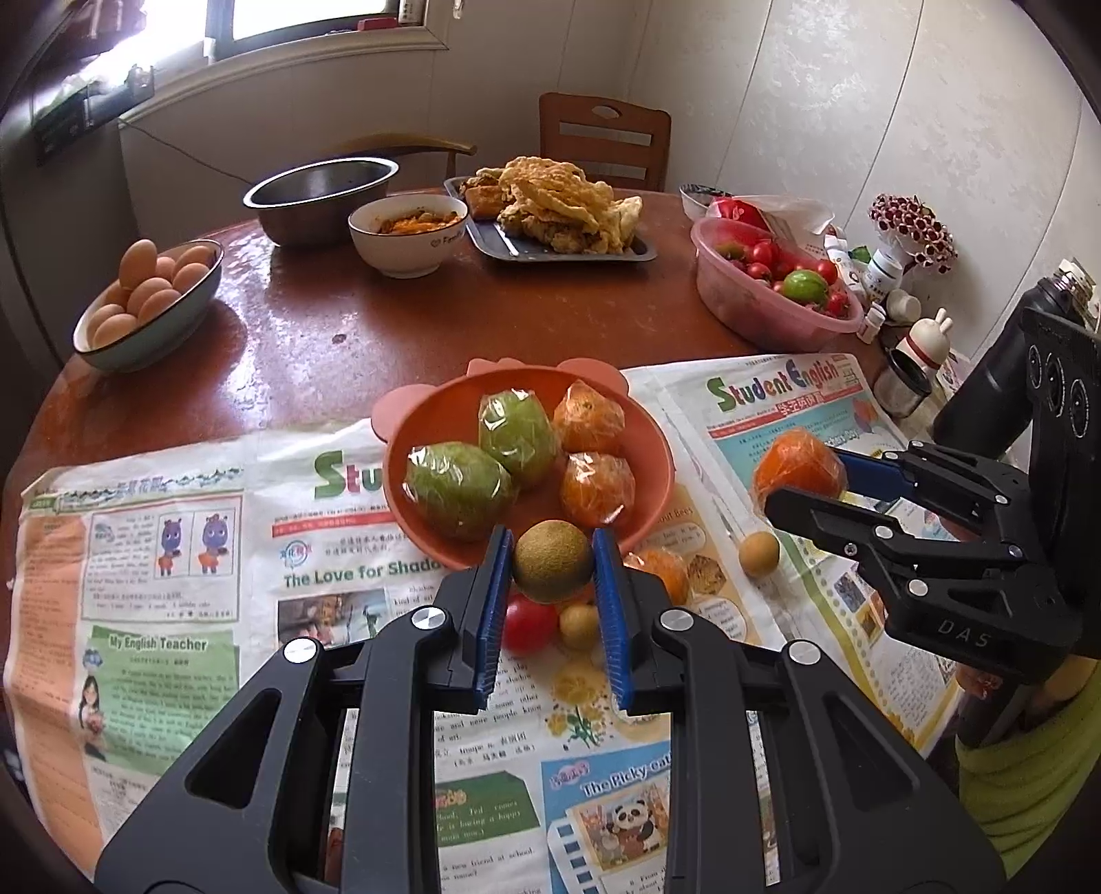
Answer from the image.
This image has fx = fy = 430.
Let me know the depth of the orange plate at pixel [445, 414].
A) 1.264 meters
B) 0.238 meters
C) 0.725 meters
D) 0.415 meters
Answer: B
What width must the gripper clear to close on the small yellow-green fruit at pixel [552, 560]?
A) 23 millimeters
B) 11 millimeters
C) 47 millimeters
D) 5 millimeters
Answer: A
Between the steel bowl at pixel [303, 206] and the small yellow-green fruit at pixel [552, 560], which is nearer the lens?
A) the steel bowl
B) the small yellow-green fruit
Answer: B
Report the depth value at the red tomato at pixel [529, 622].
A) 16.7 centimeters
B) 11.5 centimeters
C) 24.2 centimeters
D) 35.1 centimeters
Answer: A
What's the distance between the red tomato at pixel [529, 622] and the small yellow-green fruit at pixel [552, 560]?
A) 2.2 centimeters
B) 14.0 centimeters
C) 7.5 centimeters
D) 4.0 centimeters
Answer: C
